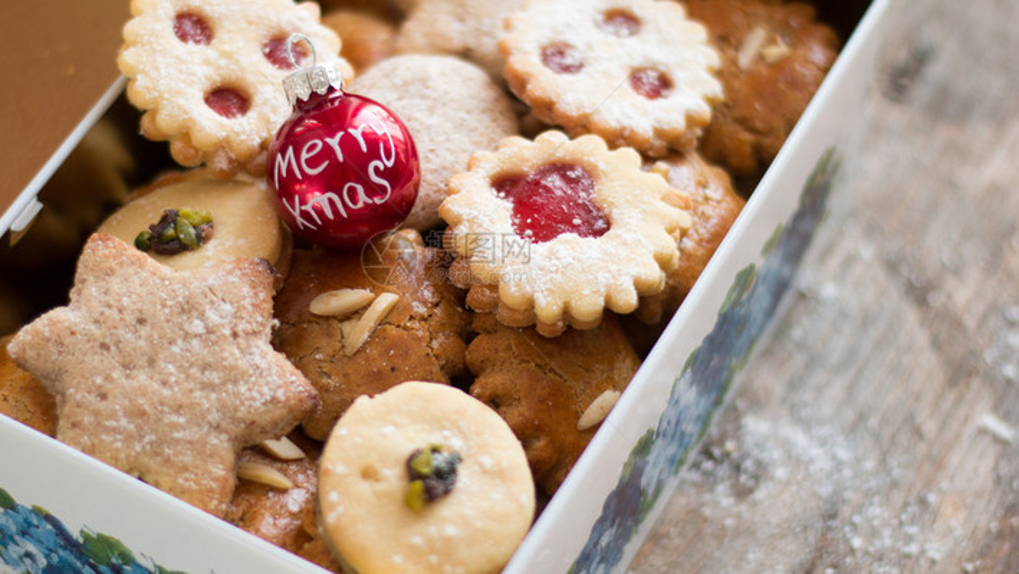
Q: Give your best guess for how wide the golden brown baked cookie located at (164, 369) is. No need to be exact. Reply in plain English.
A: Around 2 inches, I'd say.
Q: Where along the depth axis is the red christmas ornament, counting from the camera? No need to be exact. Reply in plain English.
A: Its depth is about 15 inches.
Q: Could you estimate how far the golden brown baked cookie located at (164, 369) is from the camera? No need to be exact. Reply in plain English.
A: Close to 15 inches.
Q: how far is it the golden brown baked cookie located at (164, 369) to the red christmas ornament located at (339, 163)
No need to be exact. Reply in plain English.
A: I'd say 2 inches.
